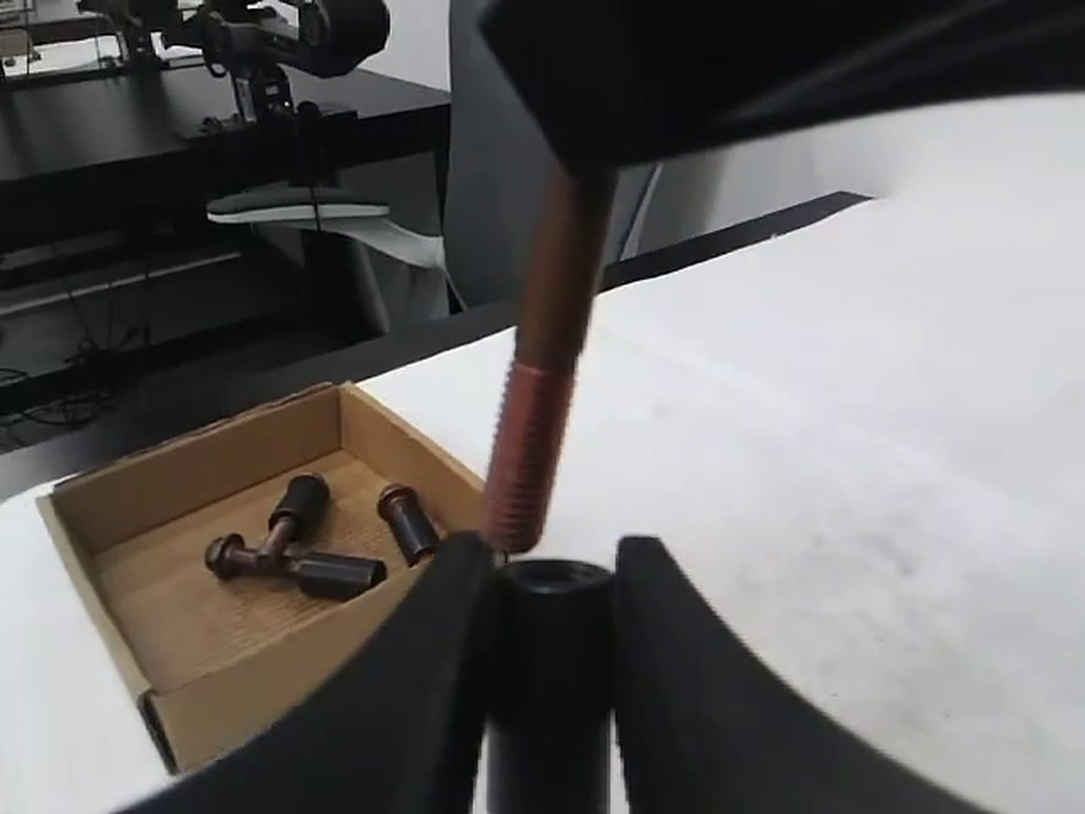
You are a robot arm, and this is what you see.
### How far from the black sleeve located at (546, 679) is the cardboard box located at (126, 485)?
0.360 m.

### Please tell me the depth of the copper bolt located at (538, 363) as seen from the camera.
0.104 m.

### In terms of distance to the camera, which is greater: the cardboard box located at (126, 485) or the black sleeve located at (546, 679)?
The cardboard box.

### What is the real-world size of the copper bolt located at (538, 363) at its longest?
0.049 m.

